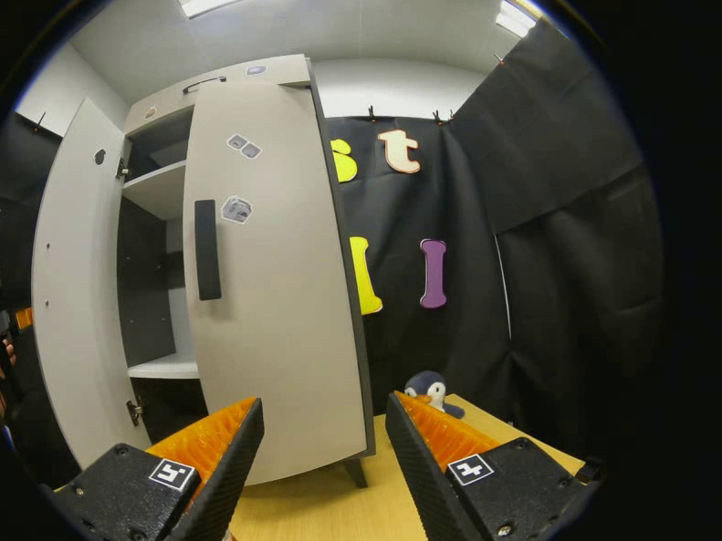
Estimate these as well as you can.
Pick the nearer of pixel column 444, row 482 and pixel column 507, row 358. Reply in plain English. Pixel column 444, row 482 is nearer.
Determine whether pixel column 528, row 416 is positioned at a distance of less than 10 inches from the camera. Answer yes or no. No.
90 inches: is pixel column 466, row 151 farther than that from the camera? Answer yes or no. No.
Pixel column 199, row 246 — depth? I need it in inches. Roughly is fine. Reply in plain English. It's 11 inches away.
